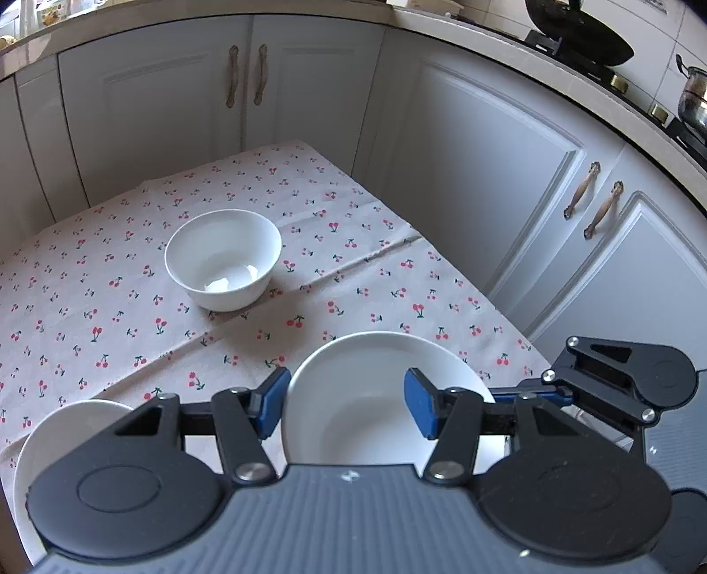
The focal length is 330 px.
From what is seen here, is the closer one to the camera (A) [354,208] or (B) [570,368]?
(B) [570,368]

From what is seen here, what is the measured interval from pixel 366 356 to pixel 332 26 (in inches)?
29.82

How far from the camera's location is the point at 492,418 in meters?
0.098

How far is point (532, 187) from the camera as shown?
0.597m

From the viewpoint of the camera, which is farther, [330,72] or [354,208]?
[330,72]

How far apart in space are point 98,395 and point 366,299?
28.2 centimetres

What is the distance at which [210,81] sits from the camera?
51.5 centimetres

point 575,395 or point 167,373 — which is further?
point 167,373

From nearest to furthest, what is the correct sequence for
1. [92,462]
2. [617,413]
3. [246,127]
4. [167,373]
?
[92,462], [617,413], [167,373], [246,127]

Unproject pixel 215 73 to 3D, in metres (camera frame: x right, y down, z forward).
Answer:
(-0.271, -0.446, 0.509)

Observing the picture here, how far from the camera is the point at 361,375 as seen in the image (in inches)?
6.86

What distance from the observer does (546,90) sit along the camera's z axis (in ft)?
1.513

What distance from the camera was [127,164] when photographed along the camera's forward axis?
514 mm

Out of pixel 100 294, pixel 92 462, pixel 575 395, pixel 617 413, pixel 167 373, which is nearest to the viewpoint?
pixel 92 462

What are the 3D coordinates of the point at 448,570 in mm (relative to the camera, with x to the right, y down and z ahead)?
(14, 39, 33)

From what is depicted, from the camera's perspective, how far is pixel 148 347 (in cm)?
26.4

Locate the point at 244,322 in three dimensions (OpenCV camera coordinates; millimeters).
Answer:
(-100, 25, 297)

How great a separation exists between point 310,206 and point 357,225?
69 mm

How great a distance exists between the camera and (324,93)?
0.711 m

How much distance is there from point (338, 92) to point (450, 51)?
311 mm

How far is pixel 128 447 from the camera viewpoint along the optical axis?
0.058 m

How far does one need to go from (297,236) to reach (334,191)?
0.108m

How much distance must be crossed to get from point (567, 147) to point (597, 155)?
0.066m
